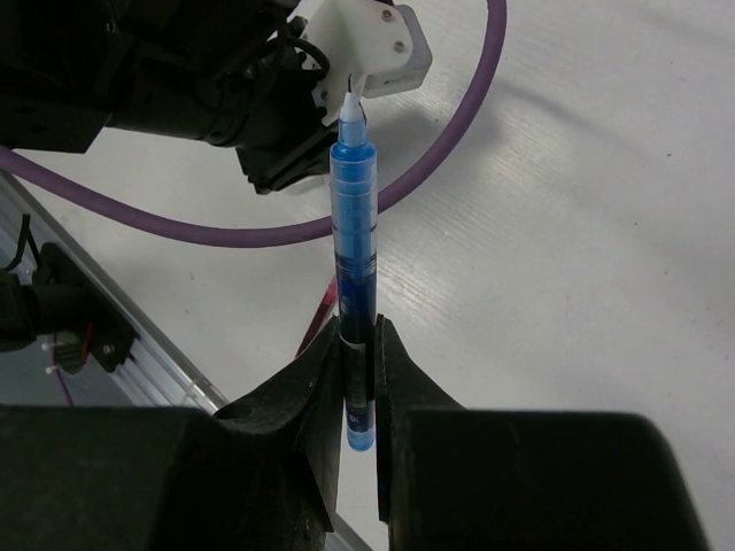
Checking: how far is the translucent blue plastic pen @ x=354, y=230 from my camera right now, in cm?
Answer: Approximately 9.6 cm
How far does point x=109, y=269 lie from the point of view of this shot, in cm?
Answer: Approximately 55.9 cm
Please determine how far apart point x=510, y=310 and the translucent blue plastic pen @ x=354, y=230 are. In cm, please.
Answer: Approximately 27.8 cm
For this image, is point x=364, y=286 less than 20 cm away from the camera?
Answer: Yep
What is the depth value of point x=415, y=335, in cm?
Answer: Approximately 38.5 cm
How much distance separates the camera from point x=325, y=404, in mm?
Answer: Approximately 80 mm
